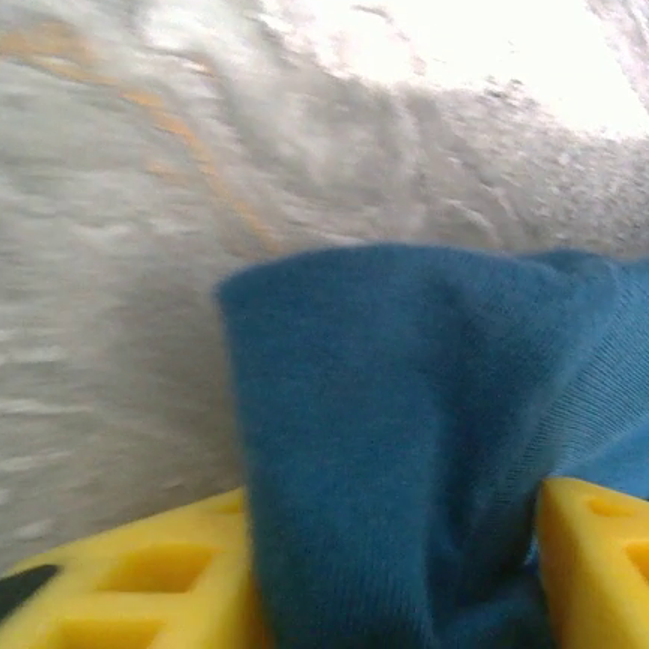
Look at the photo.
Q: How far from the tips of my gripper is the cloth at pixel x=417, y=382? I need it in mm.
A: 25 millimeters
